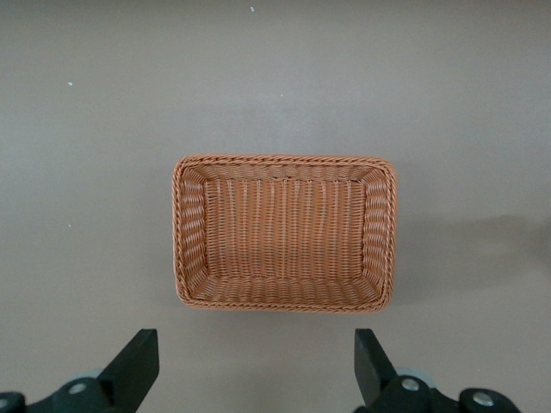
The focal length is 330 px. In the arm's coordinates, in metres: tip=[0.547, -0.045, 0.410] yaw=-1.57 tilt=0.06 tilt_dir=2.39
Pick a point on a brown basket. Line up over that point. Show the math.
Brown basket: pixel (287, 232)
Where the gripper would land: (282, 214)
Gap right in the image ≈ 0.009 m
Gap up in the image ≈ -0.031 m
Image right, in the arm's axes = (cos(yaw), sin(yaw)) = (cos(-1.57), sin(-1.57)) = (0.001, -1.000)
Image up, in the arm's axes = (-sin(yaw), cos(yaw)) = (1.000, 0.001)
Move = gap right × image right + gap up × image up = 0.009 × (0.001, -1.000) + (-0.031) × (1.000, 0.001) = (-0.031, -0.009) m
Goal = tip + move = (0.547, -0.045) + (-0.031, -0.009) = (0.516, -0.054) m
Distance to move = √((-0.031)² + (-0.009)²) = 0.032 m
Lined up already (within 0.02 m)? 0.032 ≥ 0.02, so no
